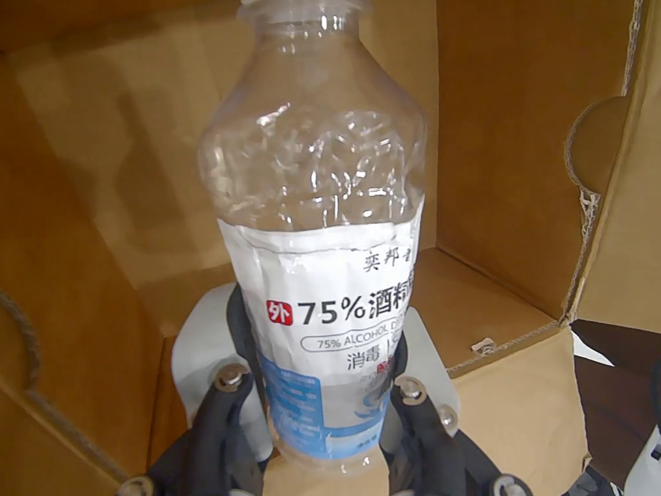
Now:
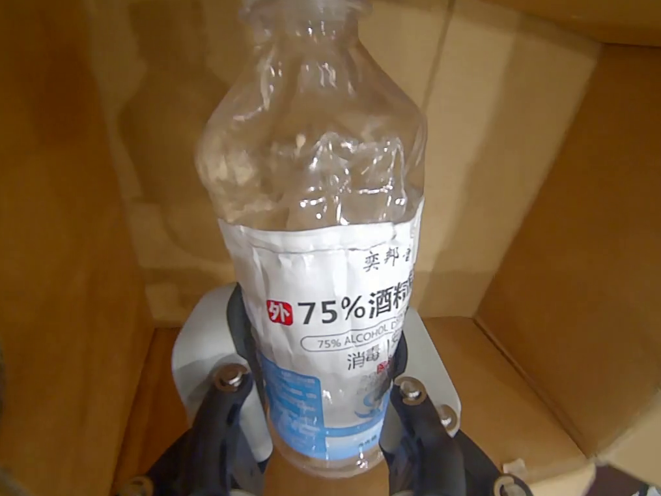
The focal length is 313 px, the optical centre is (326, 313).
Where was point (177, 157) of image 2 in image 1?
[120, 186]
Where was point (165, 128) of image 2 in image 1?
[103, 167]
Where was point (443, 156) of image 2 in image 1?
hidden
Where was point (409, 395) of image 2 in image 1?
on the gripper
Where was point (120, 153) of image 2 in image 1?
[77, 196]
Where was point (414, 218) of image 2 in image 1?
on the gripper
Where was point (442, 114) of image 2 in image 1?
hidden
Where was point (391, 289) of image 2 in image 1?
on the gripper
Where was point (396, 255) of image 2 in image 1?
on the gripper
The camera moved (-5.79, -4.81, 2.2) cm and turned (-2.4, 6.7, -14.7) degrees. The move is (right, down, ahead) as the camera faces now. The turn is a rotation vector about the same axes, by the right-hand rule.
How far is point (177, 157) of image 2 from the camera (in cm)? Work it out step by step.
Match in image 1: (120, 186)
Lens distortion: too large to triangulate
Estimated depth: about 17.1 cm
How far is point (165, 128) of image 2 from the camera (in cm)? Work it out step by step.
Match in image 1: (103, 167)
Lens distortion: too large to triangulate
Estimated depth: about 16.1 cm
